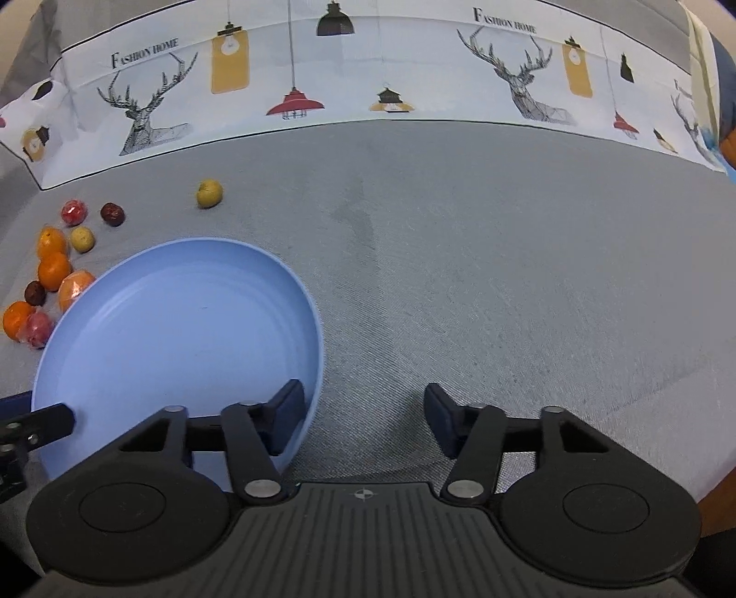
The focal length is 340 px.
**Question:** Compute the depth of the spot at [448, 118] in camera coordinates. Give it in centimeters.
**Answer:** 40.9 centimeters.

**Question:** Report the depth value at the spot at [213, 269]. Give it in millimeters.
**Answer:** 227 millimeters.

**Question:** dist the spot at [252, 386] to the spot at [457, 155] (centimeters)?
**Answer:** 31.2 centimeters.

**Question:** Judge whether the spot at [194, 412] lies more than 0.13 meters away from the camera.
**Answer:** Yep.

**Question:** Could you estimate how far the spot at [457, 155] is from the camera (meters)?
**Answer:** 0.343 meters.

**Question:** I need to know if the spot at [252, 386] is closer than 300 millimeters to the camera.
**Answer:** Yep.

